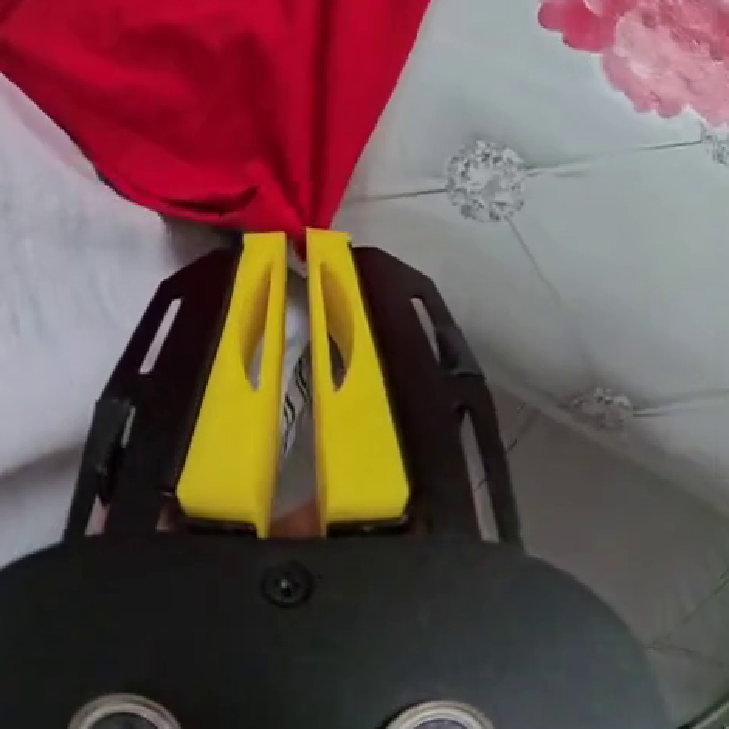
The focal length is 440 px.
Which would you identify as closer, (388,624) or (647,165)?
(388,624)

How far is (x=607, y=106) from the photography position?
0.524 ft

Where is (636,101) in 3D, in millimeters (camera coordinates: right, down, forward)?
(131, -105, 157)

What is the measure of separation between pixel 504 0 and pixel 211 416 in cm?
21.7

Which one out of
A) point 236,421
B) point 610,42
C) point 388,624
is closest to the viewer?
point 388,624

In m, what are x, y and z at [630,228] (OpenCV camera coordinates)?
(0.119, -0.050, 0.171)

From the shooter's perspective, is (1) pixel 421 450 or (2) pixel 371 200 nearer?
(1) pixel 421 450

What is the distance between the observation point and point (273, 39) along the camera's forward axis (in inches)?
6.58

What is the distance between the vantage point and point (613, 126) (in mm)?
161

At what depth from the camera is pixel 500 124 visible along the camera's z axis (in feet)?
0.561

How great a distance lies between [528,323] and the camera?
194 mm

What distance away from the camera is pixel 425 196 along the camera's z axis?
7.31 inches

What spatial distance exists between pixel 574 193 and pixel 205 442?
17.7 centimetres

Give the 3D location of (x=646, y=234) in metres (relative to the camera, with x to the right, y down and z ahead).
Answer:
(0.126, -0.047, 0.170)

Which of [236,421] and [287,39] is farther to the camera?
[287,39]

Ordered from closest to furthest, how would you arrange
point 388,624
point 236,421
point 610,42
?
point 388,624 < point 236,421 < point 610,42

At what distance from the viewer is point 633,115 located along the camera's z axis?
0.158 metres

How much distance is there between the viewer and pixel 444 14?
163 mm

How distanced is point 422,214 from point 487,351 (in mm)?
71

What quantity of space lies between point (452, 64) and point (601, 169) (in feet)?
0.270

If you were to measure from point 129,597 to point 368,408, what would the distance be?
0.048 m

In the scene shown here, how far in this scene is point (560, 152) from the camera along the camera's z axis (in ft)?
0.554

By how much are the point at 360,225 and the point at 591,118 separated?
0.387 ft
